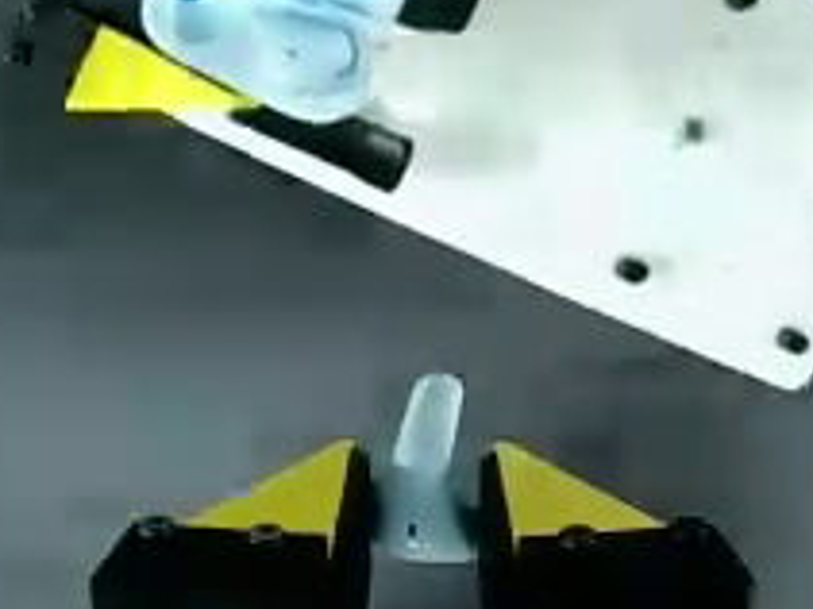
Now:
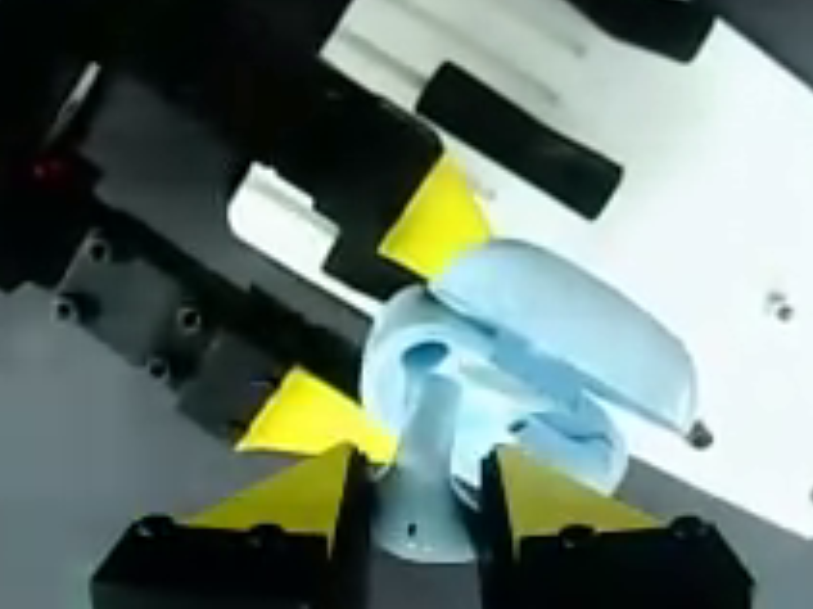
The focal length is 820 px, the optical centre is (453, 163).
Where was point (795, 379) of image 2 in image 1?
[730, 212]
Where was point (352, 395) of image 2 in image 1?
[140, 36]
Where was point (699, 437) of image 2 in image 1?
[630, 269]
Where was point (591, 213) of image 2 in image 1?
[454, 29]
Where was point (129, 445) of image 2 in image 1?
[87, 333]
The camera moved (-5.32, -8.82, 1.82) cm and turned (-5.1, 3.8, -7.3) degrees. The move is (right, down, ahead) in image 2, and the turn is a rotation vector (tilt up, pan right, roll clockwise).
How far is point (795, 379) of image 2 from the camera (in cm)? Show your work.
Match in image 1: (730, 212)
Lens distortion: too large to triangulate
Depth ≈ 31.0 cm
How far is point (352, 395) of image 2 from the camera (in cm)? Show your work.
Match in image 1: (140, 36)
Lens distortion: too large to triangulate
Depth ≈ 13.9 cm
